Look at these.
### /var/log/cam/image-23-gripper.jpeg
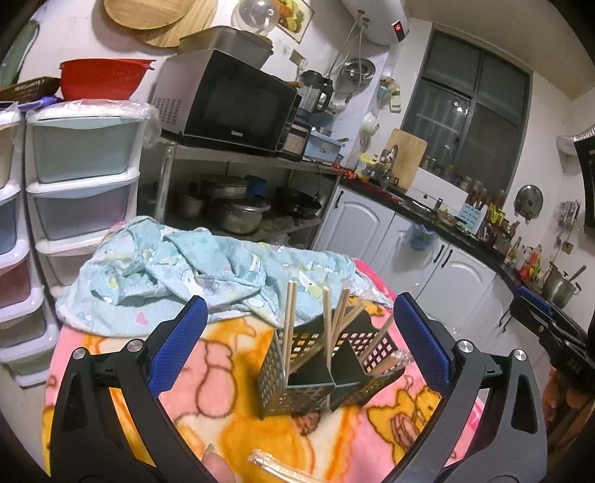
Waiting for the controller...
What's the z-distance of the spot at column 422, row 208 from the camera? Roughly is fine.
As far as I can tell, the spot at column 422, row 208 is 1570 millimeters from the camera.
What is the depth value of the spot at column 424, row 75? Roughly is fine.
From the lens, the spot at column 424, row 75 is about 1537 millimeters away.
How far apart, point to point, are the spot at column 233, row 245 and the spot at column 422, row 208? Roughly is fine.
The Euclidean distance from the spot at column 233, row 245 to the spot at column 422, row 208 measures 1566 millimeters.
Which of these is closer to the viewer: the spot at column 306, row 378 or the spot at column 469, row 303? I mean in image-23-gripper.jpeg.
The nearer to the camera, of the spot at column 306, row 378 and the spot at column 469, row 303, is the spot at column 306, row 378.
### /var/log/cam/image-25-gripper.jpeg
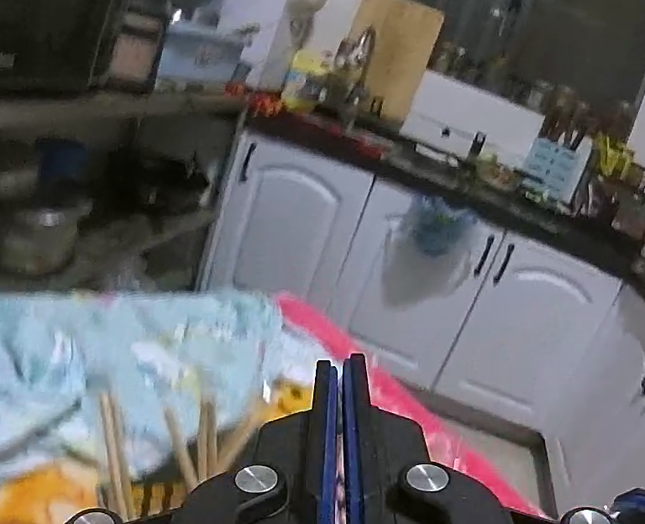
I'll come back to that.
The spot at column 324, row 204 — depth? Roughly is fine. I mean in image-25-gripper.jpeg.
The spot at column 324, row 204 lies at roughly 1532 millimeters from the camera.
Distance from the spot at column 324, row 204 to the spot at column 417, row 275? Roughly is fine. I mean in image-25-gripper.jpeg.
The estimated distance from the spot at column 324, row 204 to the spot at column 417, row 275 is 347 millimeters.
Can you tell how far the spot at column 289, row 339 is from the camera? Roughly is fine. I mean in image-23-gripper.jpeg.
The spot at column 289, row 339 is at a depth of 248 millimeters.
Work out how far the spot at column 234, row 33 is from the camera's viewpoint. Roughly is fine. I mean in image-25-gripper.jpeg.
The spot at column 234, row 33 lies at roughly 1314 millimeters from the camera.
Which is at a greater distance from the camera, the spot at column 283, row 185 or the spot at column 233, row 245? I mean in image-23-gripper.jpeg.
When the spot at column 283, row 185 and the spot at column 233, row 245 are compared by camera distance, the farther is the spot at column 283, row 185.
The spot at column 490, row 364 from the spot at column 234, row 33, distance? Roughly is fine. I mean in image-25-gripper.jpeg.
Between the spot at column 490, row 364 and the spot at column 234, row 33, the distance is 1248 millimeters.
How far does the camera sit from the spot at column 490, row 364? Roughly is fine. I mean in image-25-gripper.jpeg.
Relative to the camera, the spot at column 490, row 364 sits at a depth of 1557 millimeters.
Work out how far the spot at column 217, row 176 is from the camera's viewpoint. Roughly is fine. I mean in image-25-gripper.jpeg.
In camera coordinates, the spot at column 217, row 176 has a depth of 1568 millimeters.
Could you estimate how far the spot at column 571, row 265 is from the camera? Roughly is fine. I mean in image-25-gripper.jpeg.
The photo places the spot at column 571, row 265 at a depth of 1401 millimeters.
